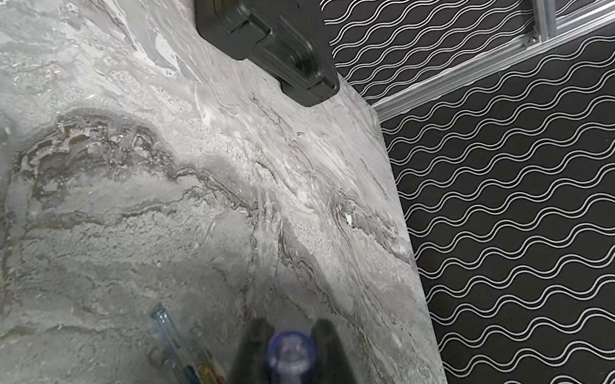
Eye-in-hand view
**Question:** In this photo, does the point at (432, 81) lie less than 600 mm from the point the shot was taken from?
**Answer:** no

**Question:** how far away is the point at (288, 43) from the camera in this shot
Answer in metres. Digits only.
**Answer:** 0.444

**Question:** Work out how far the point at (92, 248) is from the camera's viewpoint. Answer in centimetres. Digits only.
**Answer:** 23.7

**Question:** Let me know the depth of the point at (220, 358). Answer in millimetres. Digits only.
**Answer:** 304

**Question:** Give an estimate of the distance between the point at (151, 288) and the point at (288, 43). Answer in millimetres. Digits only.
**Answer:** 299

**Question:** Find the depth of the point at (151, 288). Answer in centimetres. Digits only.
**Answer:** 26.6

